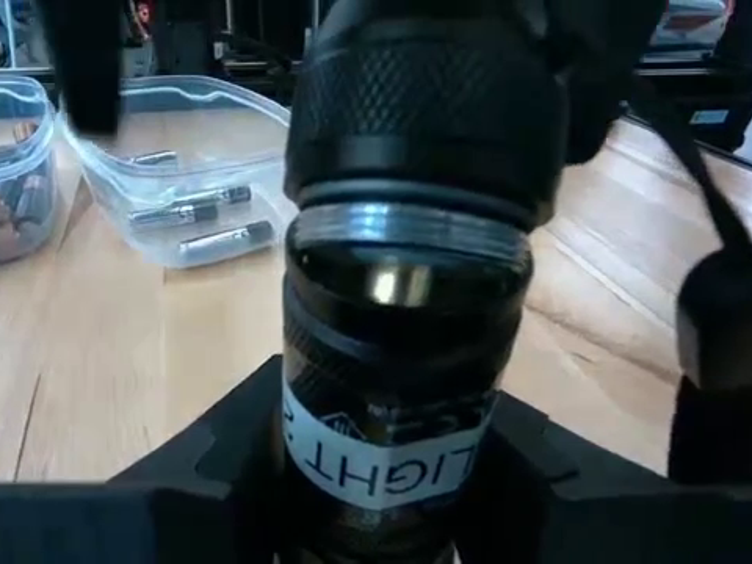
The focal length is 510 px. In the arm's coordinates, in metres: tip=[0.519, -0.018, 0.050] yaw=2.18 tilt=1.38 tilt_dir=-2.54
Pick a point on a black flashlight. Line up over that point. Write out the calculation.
Black flashlight: at (408, 296)
Going straight down, the gripper lands at: (346, 495)
Gap right in the picture ≈ 0.000 m
Gap up in the picture ≈ -0.039 m (measured in the arm's xy plane; from this camera angle, the point appears above the landing spot)
Picture right, in the arm's axes = (cos(yaw), sin(yaw)) = (cos(2.18), sin(2.18)) = (-0.572, 0.820)
Picture up, in the arm's axes = (-sin(yaw), cos(yaw)) = (-0.820, -0.572)
Move = gap right · picture right + gap up · picture up = 0.000 · (-0.572, 0.820) + (-0.039) · (-0.820, -0.572) = (0.032, 0.022) m
Target = tip + move = (0.519, -0.018) + (0.032, 0.022) = (0.551, 0.004) m
Length of the move = √(0.032² + 0.022²) = 0.039 m
Lined up to begin with (within 0.02 m)? 0.039 ≥ 0.02, so no
